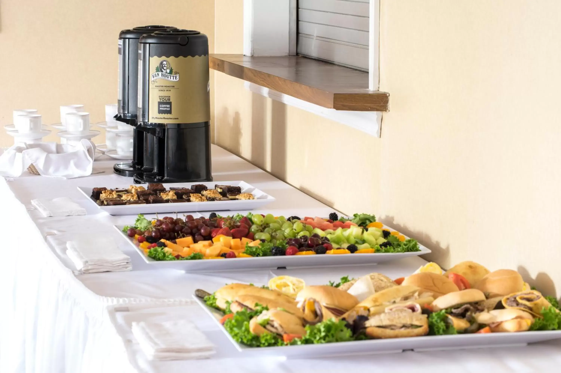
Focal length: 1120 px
[request] Of the folded white napkin at pixel (172,340) and the fruit and cheese platter at pixel (265,241), which sits deeper in the scene?
[reply] fruit and cheese platter
[request] Of the white rectangular platter at pixel (274,259) and the sub sandwich on bun at pixel (247,290), which sits deeper in the scene?
[reply] white rectangular platter
[request] longest dimension the white rectangular platter at pixel (274,259)
I need it in meters. Leave out the unit.
[reply] 0.50
[request] Let me know the length of the fruit and cheese platter at pixel (265,241). I need it in meters. Leave out the unit.
[reply] 0.54
[request] Quick question, how long is the coffee dispenser at pixel (174,106) in meters? Leave out the unit.
[reply] 0.33
[request] Grasp planning: width of the coffee dispenser at pixel (174,106) in meters? Leave out the unit.
[reply] 0.15
